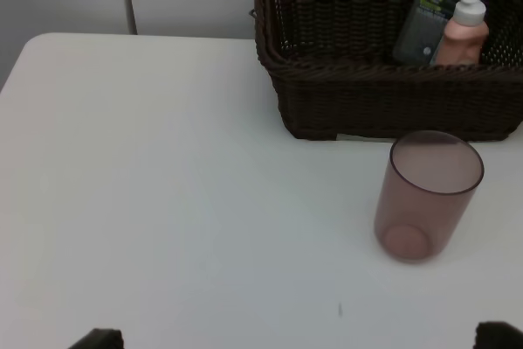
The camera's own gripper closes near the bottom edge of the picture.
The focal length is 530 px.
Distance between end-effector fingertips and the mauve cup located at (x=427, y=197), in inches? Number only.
10.8

